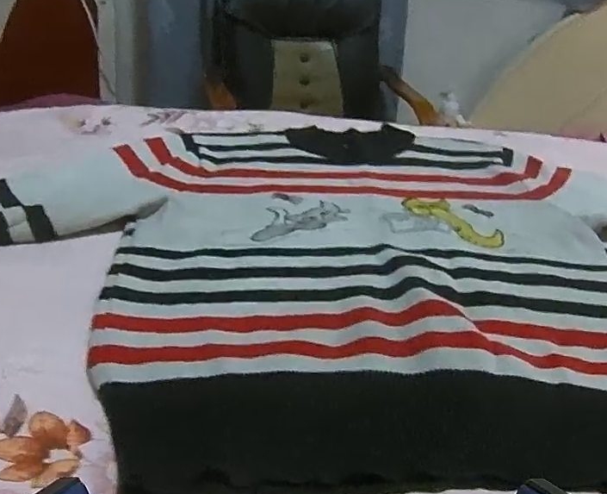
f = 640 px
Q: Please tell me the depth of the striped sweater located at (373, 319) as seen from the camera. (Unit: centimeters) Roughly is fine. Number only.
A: 43
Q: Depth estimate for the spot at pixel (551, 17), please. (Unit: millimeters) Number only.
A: 1972
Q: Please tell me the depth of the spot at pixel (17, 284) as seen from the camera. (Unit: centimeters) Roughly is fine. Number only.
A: 43
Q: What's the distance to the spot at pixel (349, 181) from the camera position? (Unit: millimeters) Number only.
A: 663
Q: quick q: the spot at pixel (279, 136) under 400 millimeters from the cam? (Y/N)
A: N
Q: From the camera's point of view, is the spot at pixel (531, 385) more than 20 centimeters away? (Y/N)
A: Y
